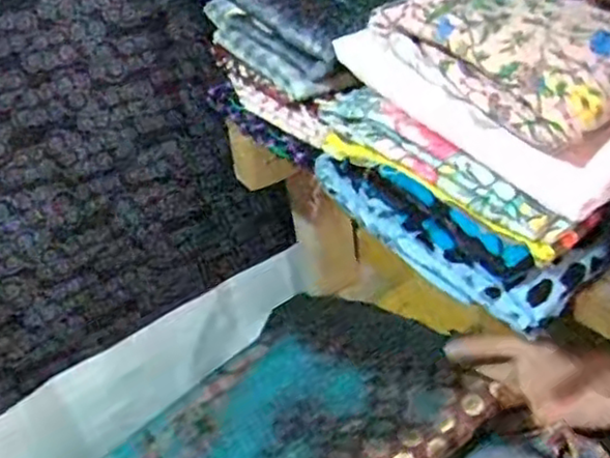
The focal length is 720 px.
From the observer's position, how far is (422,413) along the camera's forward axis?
504 millimetres

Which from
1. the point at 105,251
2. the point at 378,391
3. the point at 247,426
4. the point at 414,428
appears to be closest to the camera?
the point at 414,428

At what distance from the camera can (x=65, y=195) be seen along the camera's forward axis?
2.354 feet

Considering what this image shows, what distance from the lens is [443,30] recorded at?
0.414 m

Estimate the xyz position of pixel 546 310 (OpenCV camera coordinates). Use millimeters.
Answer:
(140, 47, 411)

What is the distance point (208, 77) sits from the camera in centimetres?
74.2

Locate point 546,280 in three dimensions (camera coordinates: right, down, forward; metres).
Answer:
(0.143, 0.030, 0.420)

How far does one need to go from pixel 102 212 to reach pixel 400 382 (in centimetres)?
36.8

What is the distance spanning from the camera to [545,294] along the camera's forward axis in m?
0.416

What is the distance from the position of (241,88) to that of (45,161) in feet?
0.665

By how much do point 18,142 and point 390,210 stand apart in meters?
0.366

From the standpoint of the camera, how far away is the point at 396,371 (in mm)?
566

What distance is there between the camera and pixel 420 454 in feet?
1.597

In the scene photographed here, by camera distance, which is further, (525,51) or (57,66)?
(57,66)

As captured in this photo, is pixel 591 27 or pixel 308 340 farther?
pixel 308 340

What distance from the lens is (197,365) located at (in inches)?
35.60

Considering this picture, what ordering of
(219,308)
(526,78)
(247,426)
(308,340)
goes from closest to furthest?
(526,78), (247,426), (308,340), (219,308)

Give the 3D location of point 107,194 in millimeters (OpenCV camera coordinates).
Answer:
(-197, -36, 748)

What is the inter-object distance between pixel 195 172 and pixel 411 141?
39.9cm

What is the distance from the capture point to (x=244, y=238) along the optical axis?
84.6 cm

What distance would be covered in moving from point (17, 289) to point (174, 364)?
22.4 centimetres

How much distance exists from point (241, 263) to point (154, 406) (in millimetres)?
197

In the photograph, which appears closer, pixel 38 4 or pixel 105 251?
pixel 38 4
